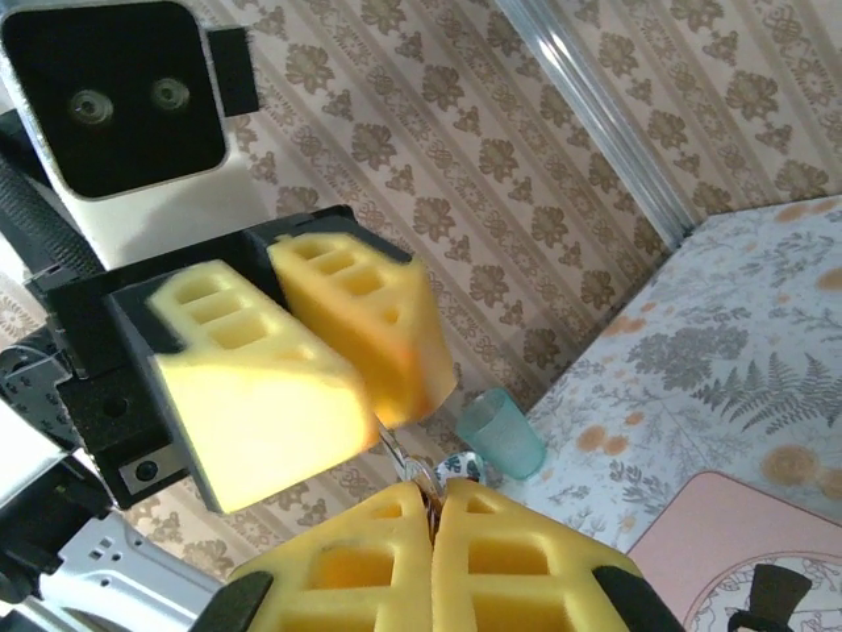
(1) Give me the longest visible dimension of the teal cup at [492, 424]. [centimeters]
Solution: 11.2cm
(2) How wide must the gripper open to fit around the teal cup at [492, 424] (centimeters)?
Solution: 7.0cm
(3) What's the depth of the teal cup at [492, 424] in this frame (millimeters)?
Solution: 592mm
